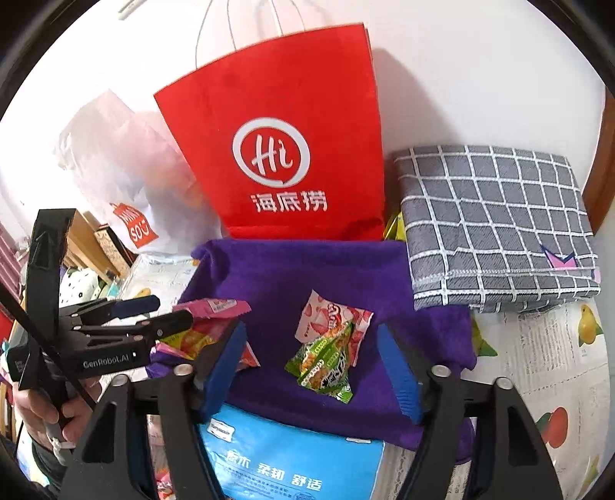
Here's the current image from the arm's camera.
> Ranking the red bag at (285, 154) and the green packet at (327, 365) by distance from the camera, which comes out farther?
The red bag
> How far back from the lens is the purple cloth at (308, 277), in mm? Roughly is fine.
Roughly 301 mm
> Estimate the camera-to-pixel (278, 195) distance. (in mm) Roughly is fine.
Roughly 267 mm
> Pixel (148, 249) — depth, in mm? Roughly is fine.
Roughly 340 mm
